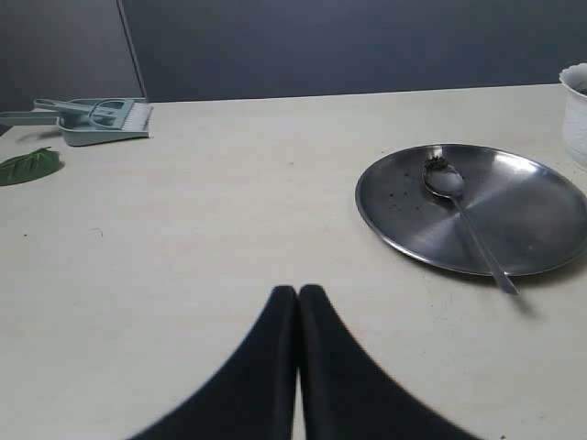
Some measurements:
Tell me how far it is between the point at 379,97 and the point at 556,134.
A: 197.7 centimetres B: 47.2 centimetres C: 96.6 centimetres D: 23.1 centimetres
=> D: 23.1 centimetres
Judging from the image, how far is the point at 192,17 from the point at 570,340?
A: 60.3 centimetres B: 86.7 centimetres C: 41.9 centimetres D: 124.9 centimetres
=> B: 86.7 centimetres
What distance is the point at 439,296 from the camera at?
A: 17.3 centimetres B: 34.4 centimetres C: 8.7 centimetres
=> B: 34.4 centimetres
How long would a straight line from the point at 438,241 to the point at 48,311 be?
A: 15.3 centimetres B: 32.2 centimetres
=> B: 32.2 centimetres
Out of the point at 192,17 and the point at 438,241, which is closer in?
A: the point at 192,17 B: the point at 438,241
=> B: the point at 438,241
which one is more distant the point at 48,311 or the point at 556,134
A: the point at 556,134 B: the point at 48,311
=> A: the point at 556,134
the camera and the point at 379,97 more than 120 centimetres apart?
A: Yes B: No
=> B: No
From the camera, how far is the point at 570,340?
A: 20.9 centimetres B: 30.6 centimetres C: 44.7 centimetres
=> B: 30.6 centimetres
